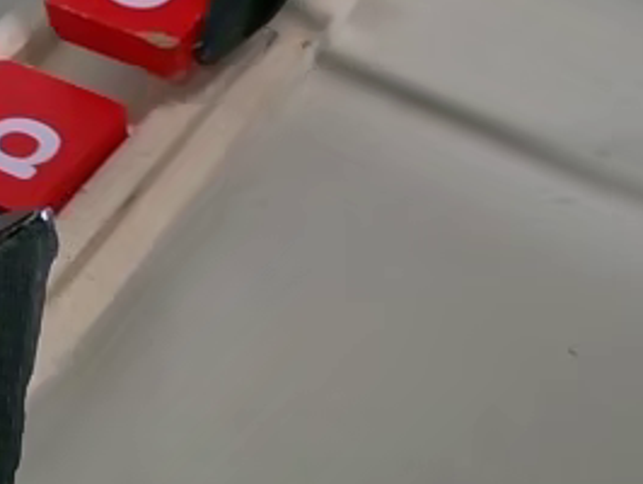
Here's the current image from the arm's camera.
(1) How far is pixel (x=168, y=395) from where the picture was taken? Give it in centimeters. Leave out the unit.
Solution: 15.2
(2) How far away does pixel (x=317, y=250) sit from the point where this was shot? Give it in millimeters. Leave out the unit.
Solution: 173
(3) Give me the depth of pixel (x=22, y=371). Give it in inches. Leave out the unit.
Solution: 3.7
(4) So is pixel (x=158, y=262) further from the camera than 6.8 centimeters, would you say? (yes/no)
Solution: Yes.
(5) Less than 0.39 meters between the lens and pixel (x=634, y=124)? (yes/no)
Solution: Yes.
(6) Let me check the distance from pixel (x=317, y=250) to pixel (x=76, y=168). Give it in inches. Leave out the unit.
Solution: 1.8
